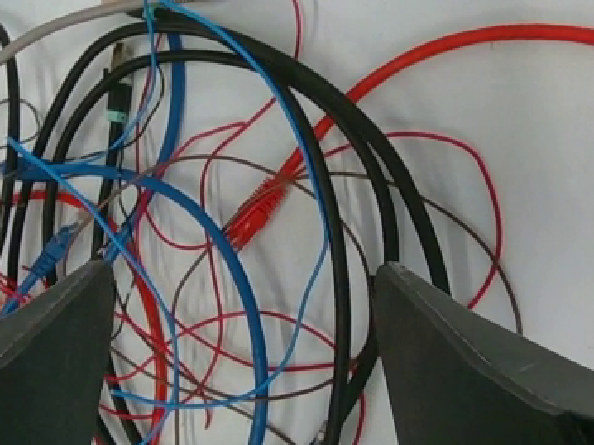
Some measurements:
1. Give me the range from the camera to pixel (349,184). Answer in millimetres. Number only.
287
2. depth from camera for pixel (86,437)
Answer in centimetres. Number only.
12.2
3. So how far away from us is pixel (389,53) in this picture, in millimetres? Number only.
281
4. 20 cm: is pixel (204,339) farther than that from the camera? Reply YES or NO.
YES
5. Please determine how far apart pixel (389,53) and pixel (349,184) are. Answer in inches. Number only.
2.3
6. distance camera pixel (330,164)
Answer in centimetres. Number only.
29.0
